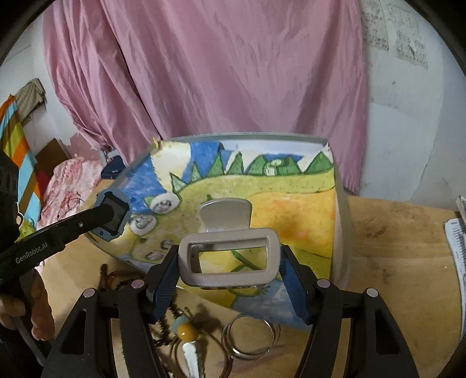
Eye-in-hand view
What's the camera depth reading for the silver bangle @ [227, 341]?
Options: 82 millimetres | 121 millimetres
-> 121 millimetres
